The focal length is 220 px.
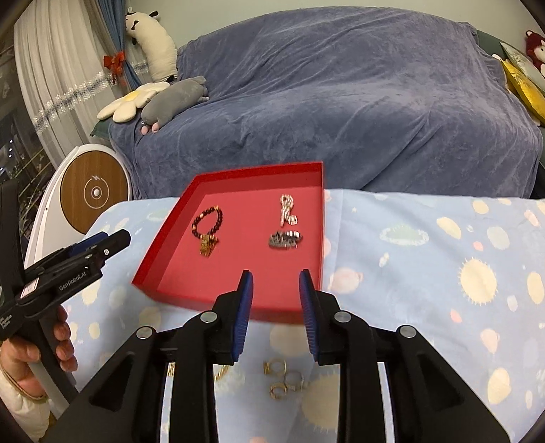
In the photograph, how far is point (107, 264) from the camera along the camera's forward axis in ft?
1.152

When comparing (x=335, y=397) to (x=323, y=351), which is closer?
(x=323, y=351)

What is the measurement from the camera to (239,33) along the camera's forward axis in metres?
0.985

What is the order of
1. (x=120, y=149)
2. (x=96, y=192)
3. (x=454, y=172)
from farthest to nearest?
(x=120, y=149), (x=96, y=192), (x=454, y=172)

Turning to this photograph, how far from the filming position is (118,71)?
1018mm

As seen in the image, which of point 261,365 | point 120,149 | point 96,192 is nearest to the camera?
point 261,365

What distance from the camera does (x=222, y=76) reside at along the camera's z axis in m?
1.118

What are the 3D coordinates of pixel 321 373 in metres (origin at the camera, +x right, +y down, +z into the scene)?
(0.047, 0.148, 0.172)

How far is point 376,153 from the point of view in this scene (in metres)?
0.657

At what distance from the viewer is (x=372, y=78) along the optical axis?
762 millimetres

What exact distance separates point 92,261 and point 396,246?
31.9cm

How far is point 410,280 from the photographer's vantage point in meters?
0.208

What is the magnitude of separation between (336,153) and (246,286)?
0.699m

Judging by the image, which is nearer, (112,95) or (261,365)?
(261,365)

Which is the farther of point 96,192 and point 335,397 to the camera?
point 96,192

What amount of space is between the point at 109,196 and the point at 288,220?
110.4cm

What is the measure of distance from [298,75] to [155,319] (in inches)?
43.18

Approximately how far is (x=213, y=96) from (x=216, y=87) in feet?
0.253

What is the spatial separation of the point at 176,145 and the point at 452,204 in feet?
3.332

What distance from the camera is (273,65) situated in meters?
0.919

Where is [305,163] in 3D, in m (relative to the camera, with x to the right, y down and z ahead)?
(0.053, -0.093, 0.339)

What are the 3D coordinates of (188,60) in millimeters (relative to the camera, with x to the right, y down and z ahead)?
(-599, -1129, 1142)

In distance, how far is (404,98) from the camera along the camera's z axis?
605mm
